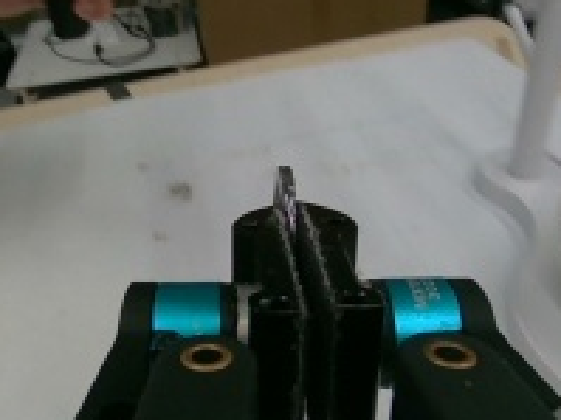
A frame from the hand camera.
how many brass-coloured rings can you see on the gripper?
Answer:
two
How far is the surface at (539, 314) from me, looking through this camera?
Answer:
328 mm
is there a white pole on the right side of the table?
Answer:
yes, there is
What distance separates the post seen at (542, 54) from the camera?
Answer:
383 mm
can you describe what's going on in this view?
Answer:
a black gripper with its jaws closed together is holding a small, shiny metallic piece over a pale tabletop. there's a white upright pole with a rounded base on the right, and some cables on another surface in the background. the tabletop has a few faint smudges on it.
How far is the surface at (353, 300) from where the picture was taken?
Answer:
77 mm
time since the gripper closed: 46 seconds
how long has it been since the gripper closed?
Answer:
46 seconds
Determine whether the surface at (212, 159) or the surface at (94, 339) is closer to the camera.
Answer:
The surface at (94, 339)
